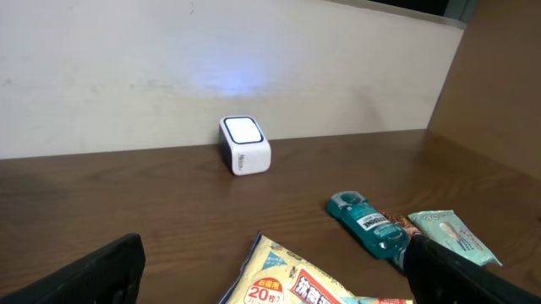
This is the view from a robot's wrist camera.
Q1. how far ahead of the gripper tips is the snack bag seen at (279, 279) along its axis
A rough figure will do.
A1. 0.13 metres from the fingertips.

